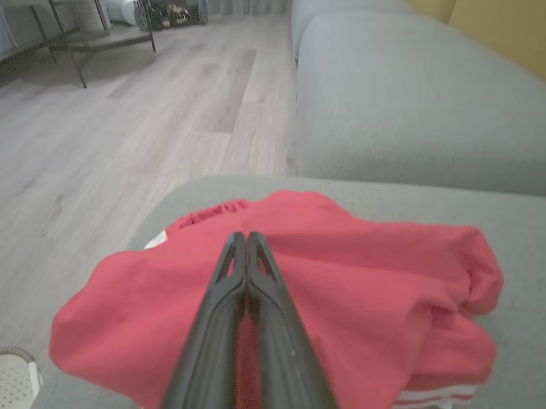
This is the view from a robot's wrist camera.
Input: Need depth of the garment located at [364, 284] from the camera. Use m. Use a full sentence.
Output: Relative to the camera, the garment located at [364, 284] sits at a depth of 0.141m.
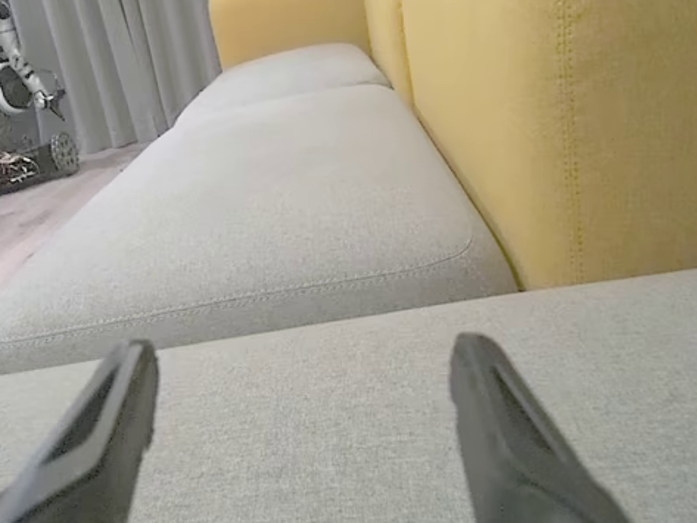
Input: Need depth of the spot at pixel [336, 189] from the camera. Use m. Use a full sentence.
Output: Relative to the camera, the spot at pixel [336, 189] sits at a depth of 0.819m.
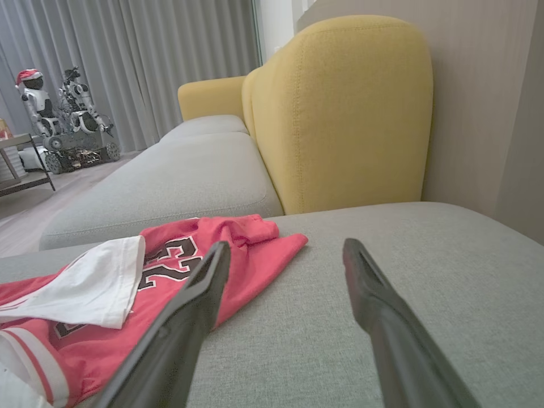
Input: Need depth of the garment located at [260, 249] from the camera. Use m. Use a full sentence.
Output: Relative to the camera, the garment located at [260, 249] sits at a depth of 0.334m.
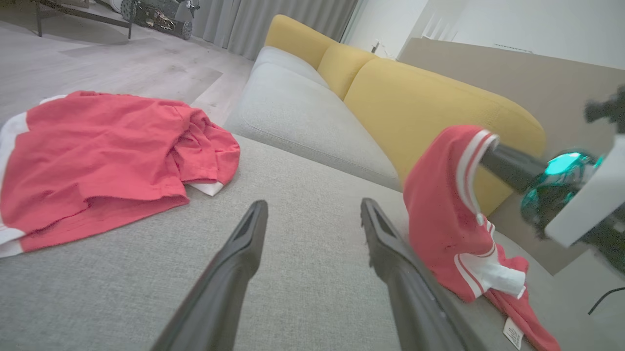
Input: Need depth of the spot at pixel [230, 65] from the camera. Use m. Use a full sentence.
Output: Relative to the camera, the spot at pixel [230, 65] sits at a depth of 2.530m.
